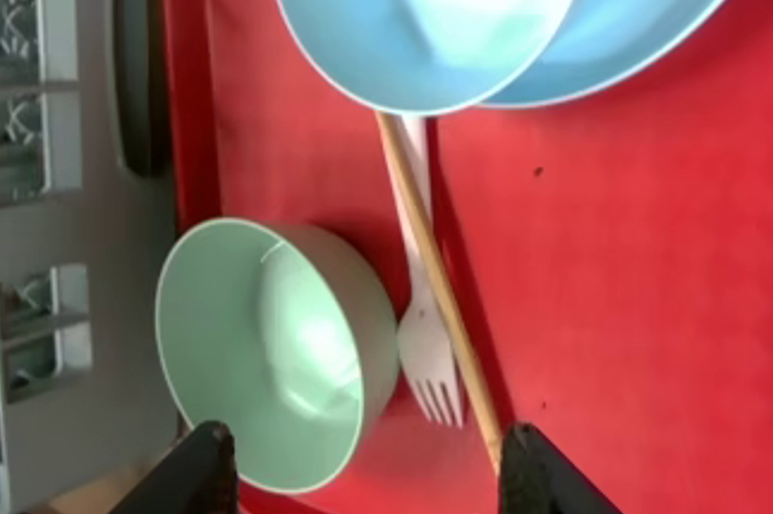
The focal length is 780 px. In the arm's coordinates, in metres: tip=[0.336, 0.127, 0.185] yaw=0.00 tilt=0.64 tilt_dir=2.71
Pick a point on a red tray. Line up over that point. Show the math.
Red tray: at (685, 213)
Going straight down, the gripper lands at: (704, 198)
Offset right in the image ≈ -0.006 m
Offset up in the image ≈ -0.006 m
Image right, in the arm's axes = (cos(yaw), sin(yaw)) = (cos(0.00), sin(0.00)) = (1.000, 0.000)
Image up, in the arm's axes = (-sin(yaw), cos(yaw)) = (0.000, 1.000)
Move = offset right * image right + offset up * image up = -0.006 * (1.000, 0.000) + (-0.006) * (0.000, 1.000) = (-0.006, -0.006) m
Target = tip + move = (0.336, 0.127) + (-0.006, -0.006) = (0.330, 0.121) m
Distance to move = sqrt((-0.006)^2 + (-0.006)^2) = 0.008 m
Lined up to begin with (within 0.02 m)? 0.008 < 0.02, so yes
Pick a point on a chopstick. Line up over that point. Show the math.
Chopstick: at (472, 371)
Going straight down, the gripper lands at: (704, 198)
Offset right in the image ≈ -0.079 m
Offset up in the image ≈ -0.079 m
Image right, in the arm's axes = (cos(yaw), sin(yaw)) = (cos(0.00), sin(0.00)) = (1.000, 0.000)
Image up, in the arm's axes = (-sin(yaw), cos(yaw)) = (0.000, 1.000)
Move = offset right * image right + offset up * image up = -0.079 * (1.000, 0.000) + (-0.079) * (0.000, 1.000) = (-0.079, -0.079) m
Target = tip + move = (0.336, 0.127) + (-0.079, -0.079) = (0.257, 0.048) m
Distance to move = sqrt((-0.079)^2 + (-0.079)^2) = 0.112 m
Lined up to begin with (within 0.02 m)? 0.112 >= 0.02, so no
